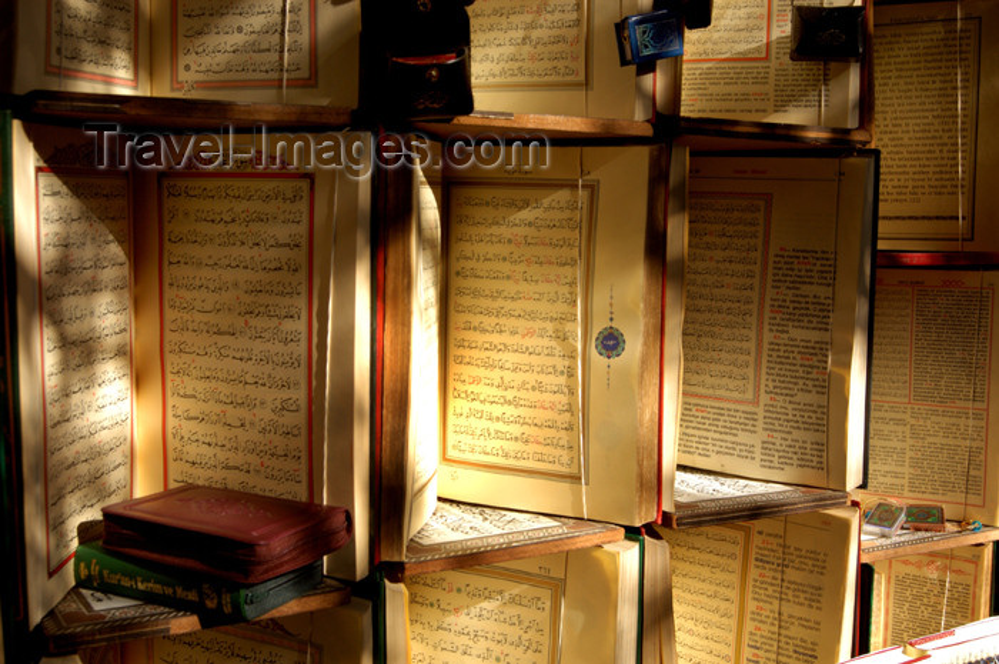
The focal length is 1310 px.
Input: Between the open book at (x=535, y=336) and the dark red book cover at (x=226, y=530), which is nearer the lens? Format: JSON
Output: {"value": "dark red book cover"}
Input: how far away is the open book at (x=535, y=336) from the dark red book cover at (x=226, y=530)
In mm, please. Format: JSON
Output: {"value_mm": 238}
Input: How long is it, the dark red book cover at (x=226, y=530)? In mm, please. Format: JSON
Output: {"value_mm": 135}
